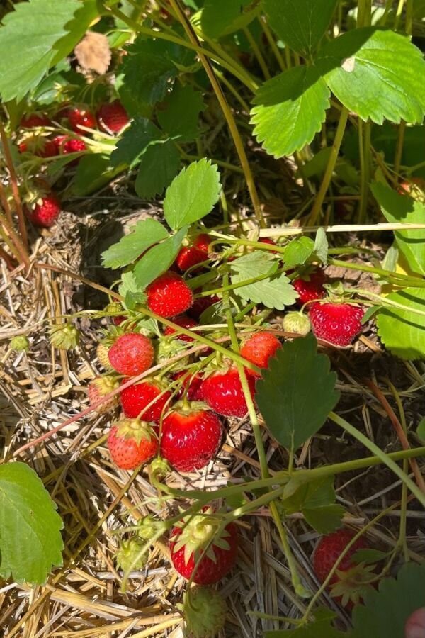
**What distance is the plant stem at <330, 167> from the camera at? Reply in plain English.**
I'd estimate 48.5 cm.

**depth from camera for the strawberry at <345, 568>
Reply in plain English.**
It's 42.0 cm away.

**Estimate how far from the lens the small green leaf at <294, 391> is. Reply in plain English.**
It's about 39.6 cm away.

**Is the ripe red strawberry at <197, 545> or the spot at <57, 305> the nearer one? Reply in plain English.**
That's the ripe red strawberry at <197, 545>.

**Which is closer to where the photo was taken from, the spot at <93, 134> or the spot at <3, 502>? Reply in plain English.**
The spot at <3, 502> is nearer.

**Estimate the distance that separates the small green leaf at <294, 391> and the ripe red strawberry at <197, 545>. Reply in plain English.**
Best guess: 8.4 cm.

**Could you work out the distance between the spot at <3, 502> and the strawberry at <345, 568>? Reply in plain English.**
Roughly 16.7 cm.

